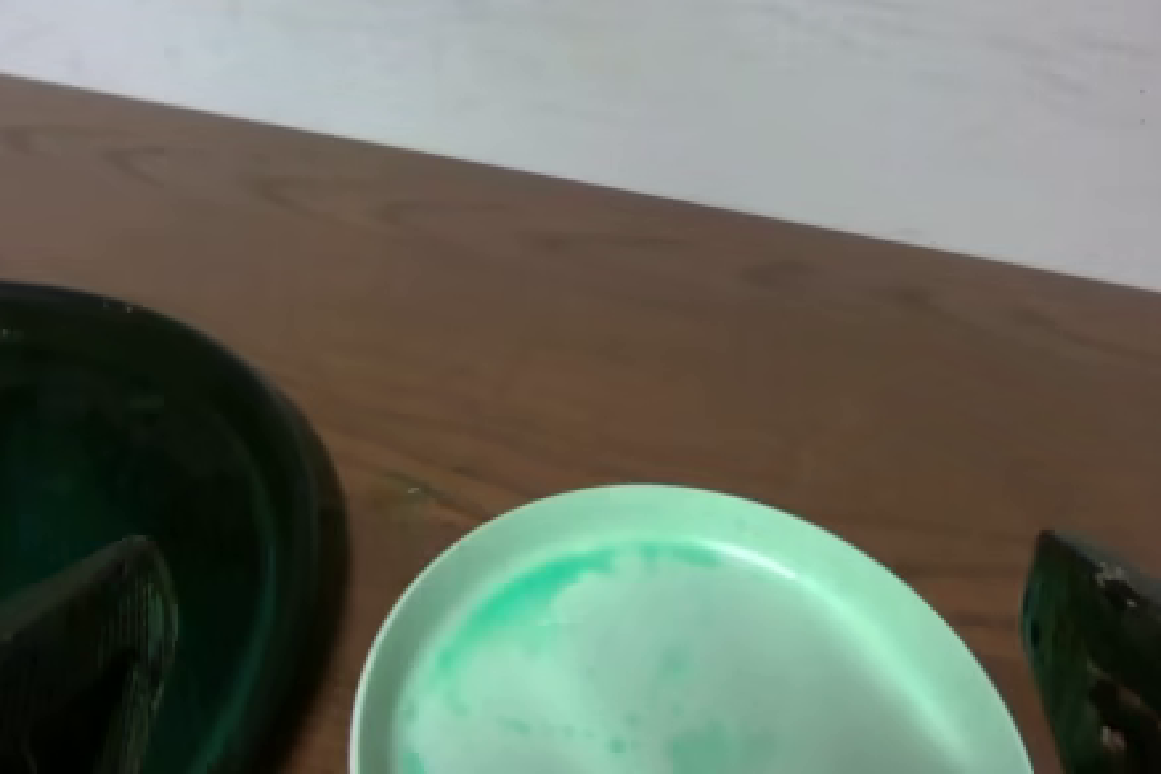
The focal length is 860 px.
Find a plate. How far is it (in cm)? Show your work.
Pixel: (650, 629)
Opposite edges: (383, 629), (950, 629)
Span in the image = 950 − 383 = 567 px
Actual span ≈ 18.2 cm
Depth = focal length × actual span / span in the image = 860 × 18.2 / 567 = 27.6 cm
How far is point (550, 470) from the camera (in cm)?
36.4
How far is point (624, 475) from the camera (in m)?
0.37
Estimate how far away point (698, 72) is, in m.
0.57
